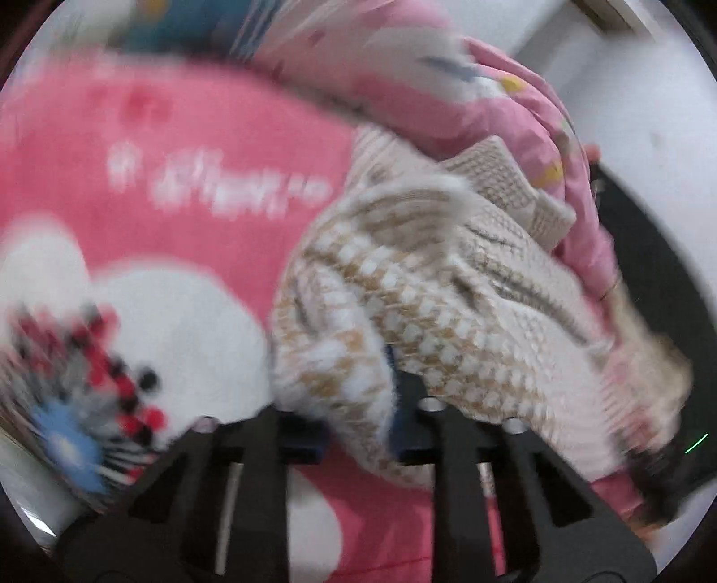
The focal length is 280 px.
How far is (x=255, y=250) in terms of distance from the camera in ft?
0.507

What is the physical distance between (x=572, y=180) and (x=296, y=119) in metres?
0.530

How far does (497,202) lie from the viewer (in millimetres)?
352

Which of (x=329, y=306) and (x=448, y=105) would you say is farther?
(x=448, y=105)

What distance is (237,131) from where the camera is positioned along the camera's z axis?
226 millimetres

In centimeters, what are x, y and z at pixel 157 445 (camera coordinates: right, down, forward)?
(-8.2, 6.4, 7.4)

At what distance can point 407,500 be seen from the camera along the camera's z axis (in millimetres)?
105

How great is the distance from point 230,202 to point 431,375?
16.2 centimetres

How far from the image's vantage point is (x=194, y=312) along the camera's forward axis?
115 mm

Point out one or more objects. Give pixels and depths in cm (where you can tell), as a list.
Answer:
- pink fleece blanket [202,202]: 15.5 cm
- dark floor [650,269]
- crumpled pink quilt [403,80]: 32.4 cm

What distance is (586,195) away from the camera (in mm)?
410

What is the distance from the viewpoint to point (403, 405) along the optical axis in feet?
0.292

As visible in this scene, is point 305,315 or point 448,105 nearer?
point 305,315

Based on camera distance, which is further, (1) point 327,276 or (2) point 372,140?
(2) point 372,140

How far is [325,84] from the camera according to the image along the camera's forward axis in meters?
0.360

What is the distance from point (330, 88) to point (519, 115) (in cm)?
33.7

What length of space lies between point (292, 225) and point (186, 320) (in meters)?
0.098

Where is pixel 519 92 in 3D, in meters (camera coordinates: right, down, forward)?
(0.329, -0.402, 0.395)
